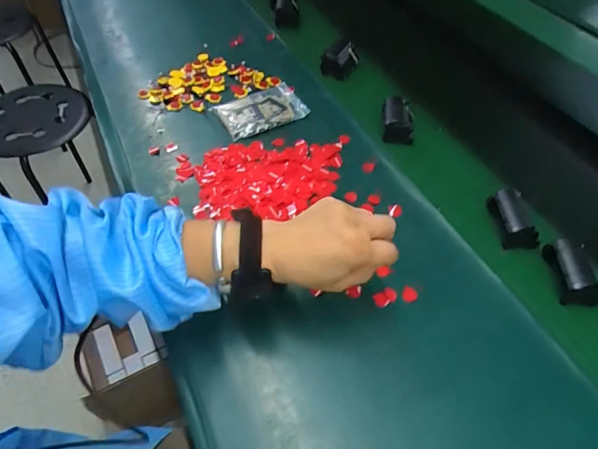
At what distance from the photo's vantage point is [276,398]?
1.235ft

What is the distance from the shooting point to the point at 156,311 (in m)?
0.33

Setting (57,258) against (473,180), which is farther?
(473,180)

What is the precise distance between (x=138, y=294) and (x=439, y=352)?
0.955ft

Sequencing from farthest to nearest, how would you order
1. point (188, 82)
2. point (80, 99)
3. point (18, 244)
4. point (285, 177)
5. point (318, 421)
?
point (80, 99), point (188, 82), point (285, 177), point (318, 421), point (18, 244)

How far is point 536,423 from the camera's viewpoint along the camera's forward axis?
0.37m

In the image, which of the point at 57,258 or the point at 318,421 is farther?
the point at 318,421

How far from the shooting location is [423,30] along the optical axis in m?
1.12

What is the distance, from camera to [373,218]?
36.4 centimetres

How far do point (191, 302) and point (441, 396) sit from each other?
24.9cm

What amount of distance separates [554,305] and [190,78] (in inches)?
25.37

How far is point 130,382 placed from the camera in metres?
0.77

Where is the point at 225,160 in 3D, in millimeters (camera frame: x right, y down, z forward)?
(-105, -90, 570)

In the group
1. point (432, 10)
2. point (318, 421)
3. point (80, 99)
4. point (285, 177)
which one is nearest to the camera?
point (318, 421)

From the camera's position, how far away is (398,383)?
1.275ft

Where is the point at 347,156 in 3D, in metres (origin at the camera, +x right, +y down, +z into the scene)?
(0.071, -0.099, 0.581)

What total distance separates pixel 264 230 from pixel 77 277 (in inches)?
6.12

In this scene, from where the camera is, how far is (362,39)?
1.16m

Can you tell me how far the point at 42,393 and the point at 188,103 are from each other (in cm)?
58.4

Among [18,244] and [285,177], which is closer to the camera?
[18,244]

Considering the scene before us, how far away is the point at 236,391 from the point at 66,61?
2609 mm

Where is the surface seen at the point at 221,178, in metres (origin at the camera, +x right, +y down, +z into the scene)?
(-0.106, -0.063, 0.548)

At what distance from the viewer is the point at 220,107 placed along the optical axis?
64.4 cm
